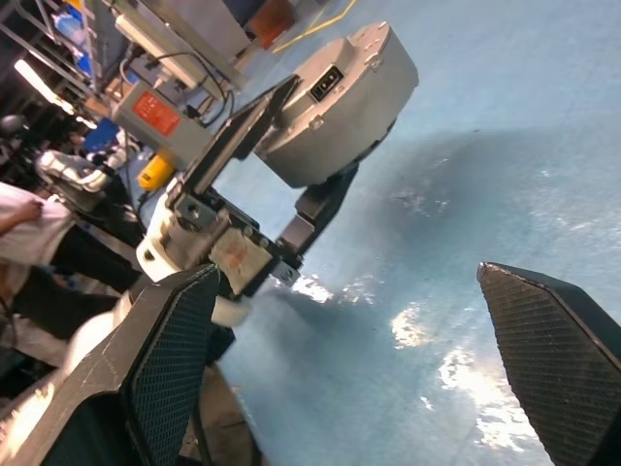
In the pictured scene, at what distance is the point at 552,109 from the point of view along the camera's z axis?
22.8 cm

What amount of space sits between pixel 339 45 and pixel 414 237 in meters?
0.122

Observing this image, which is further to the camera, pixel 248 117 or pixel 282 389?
pixel 282 389

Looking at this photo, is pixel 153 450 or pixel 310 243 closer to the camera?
pixel 153 450

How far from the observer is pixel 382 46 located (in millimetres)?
165

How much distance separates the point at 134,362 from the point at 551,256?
179mm

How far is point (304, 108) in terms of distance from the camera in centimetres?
17.7

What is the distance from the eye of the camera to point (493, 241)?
7.86 inches

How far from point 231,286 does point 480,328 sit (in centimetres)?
11.6

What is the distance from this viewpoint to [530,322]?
7.9 cm

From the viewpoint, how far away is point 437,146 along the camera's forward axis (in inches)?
11.16

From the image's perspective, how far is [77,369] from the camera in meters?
0.063

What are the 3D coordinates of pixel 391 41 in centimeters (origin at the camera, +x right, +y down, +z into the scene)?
(3.8, -8.5, 16.8)

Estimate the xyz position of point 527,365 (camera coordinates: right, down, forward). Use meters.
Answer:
(0.047, 0.028, 0.080)

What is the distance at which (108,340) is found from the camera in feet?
0.221

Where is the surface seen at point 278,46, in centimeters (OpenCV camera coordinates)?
(-6.0, -42.9, 87.5)

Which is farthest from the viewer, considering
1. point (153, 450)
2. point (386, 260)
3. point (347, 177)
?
point (386, 260)

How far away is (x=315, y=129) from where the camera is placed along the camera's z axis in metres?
0.167

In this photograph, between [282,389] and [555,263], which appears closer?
[555,263]

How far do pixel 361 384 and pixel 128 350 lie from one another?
15.6cm

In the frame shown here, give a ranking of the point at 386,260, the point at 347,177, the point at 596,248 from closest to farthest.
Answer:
the point at 596,248 → the point at 347,177 → the point at 386,260

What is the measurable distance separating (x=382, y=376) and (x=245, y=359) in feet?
0.402

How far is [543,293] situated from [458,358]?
0.369 ft
